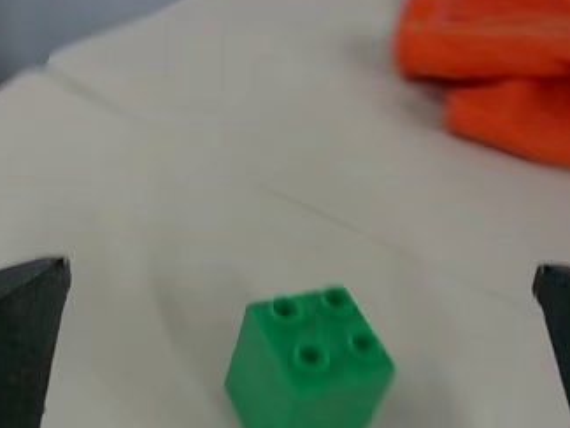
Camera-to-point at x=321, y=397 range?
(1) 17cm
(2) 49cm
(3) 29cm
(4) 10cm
(1)
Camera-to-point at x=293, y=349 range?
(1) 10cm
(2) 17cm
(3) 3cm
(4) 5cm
(2)
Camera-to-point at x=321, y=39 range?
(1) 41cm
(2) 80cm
(1)
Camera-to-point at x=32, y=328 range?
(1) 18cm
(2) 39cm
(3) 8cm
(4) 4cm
(3)
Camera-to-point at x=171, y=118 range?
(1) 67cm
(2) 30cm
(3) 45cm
(2)
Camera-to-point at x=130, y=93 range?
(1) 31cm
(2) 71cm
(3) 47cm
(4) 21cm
(1)
